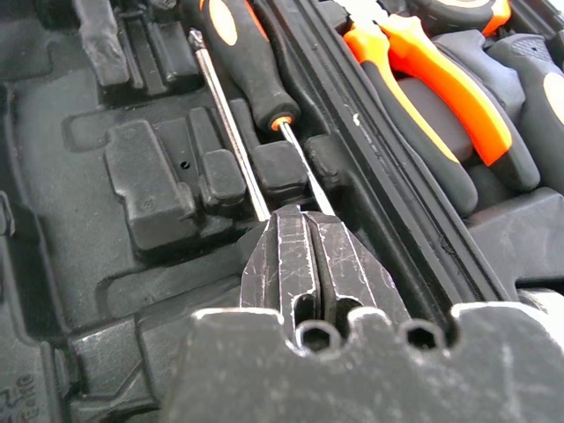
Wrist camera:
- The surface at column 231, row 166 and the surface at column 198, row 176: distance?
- 15 millimeters
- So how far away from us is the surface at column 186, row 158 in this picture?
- 133 millimeters
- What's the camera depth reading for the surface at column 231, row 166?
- 123 millimeters
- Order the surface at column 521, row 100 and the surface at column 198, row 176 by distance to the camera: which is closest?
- The surface at column 198, row 176
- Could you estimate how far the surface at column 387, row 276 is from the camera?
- 70 millimeters
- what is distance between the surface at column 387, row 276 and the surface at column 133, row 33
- 156 millimeters
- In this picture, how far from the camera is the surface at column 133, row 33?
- 156 millimeters
